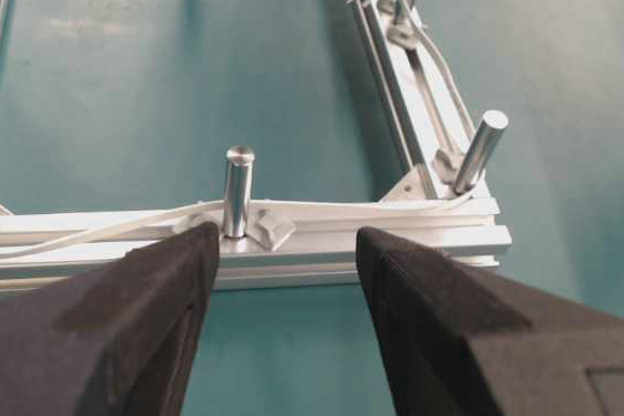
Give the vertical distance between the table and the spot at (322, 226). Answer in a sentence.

Relative to the table, the height of the spot at (322, 226) is 0.02 m.

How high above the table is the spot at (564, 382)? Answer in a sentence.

Relative to the table, the height of the spot at (564, 382) is 0.24 m.

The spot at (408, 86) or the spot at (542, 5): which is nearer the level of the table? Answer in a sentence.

Of the spot at (408, 86) and the spot at (542, 5), the spot at (542, 5) is lower.

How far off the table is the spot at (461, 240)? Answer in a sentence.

Relative to the table, the height of the spot at (461, 240) is 0.02 m.

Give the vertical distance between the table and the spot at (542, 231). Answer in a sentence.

Measured up from the table, the spot at (542, 231) is at 0.00 m.

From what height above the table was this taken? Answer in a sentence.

The lens's height over the table is 0.30 m.

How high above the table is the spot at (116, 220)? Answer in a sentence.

Measured up from the table, the spot at (116, 220) is at 0.02 m.

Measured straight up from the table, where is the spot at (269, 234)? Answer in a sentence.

The spot at (269, 234) is 0.03 m above the table.

